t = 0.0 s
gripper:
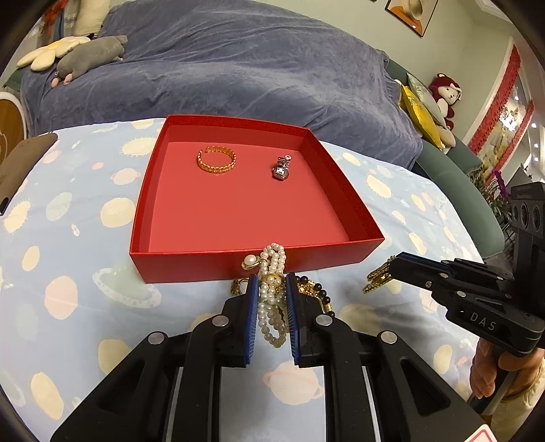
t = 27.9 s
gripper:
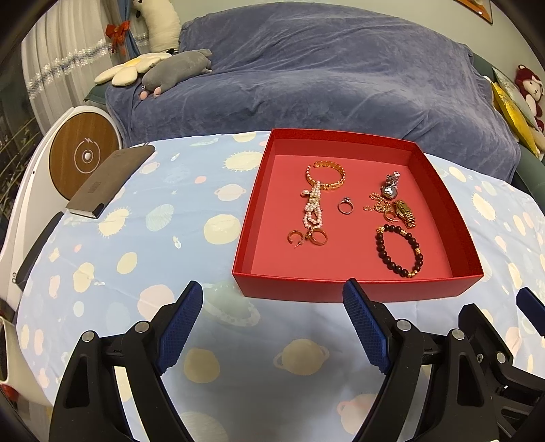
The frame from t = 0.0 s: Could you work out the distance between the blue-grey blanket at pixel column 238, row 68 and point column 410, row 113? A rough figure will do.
~115 cm.
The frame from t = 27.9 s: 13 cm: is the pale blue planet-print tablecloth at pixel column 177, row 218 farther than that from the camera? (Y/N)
Y.
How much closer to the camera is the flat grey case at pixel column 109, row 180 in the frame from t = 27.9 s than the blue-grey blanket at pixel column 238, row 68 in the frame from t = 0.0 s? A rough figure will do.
42 cm.
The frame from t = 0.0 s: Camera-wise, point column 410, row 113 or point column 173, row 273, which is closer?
Point column 173, row 273.
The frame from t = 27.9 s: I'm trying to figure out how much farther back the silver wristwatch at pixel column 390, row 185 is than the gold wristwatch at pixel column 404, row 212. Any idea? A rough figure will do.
~4 cm.
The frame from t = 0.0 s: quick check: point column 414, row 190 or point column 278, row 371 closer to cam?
Point column 278, row 371.
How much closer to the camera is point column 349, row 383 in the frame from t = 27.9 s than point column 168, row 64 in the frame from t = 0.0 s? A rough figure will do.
52 cm.
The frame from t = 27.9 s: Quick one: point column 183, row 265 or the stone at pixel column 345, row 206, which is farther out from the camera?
The stone at pixel column 345, row 206.
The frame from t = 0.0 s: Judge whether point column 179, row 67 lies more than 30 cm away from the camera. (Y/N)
Y.
